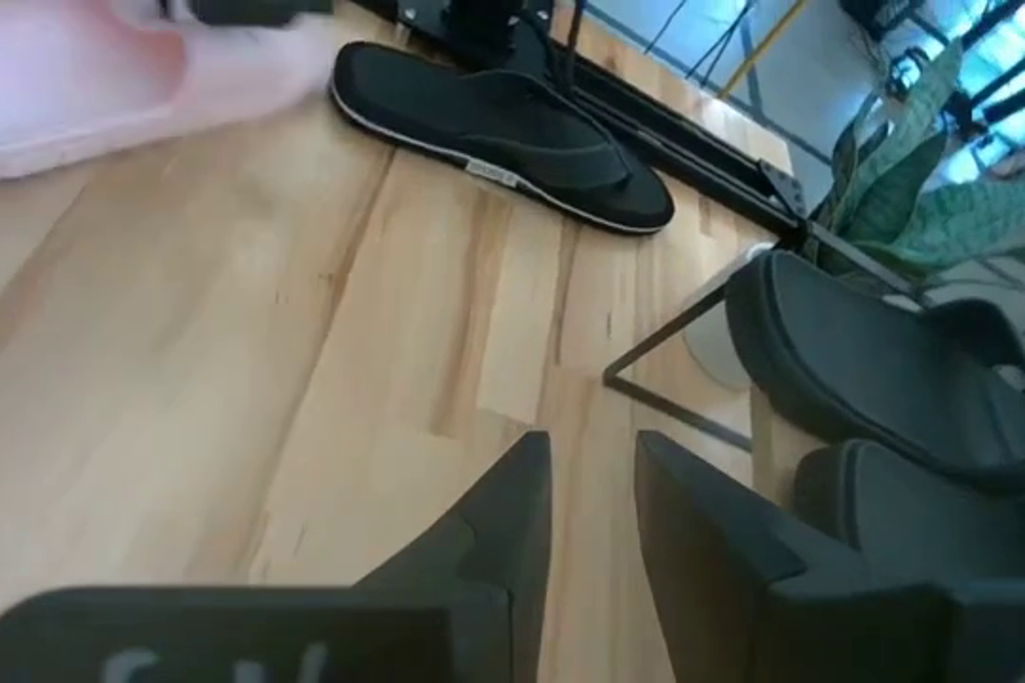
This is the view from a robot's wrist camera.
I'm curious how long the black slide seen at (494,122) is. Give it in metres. 0.285
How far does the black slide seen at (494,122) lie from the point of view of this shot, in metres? 0.454
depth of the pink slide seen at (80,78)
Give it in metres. 0.344
